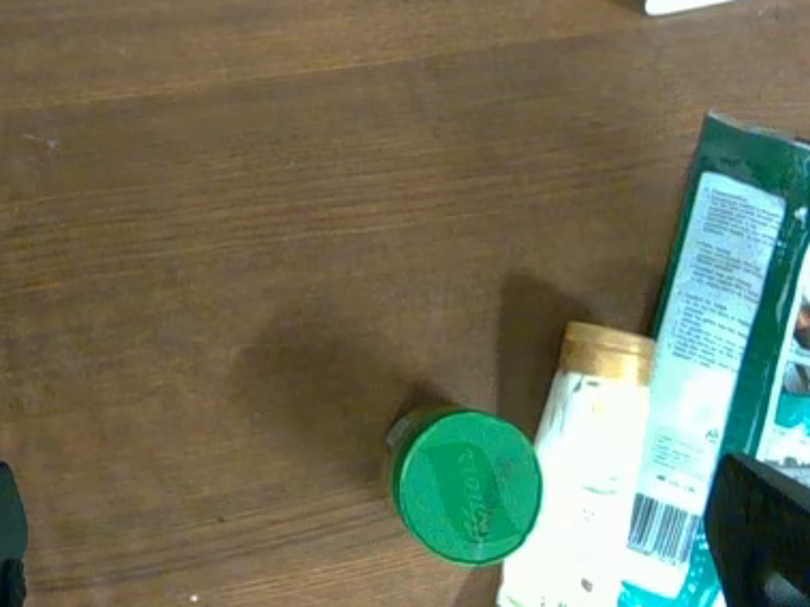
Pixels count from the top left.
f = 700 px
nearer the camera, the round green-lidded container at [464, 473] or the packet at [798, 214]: round green-lidded container
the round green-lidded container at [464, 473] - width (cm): 7
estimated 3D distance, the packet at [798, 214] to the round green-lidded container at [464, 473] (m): 0.28
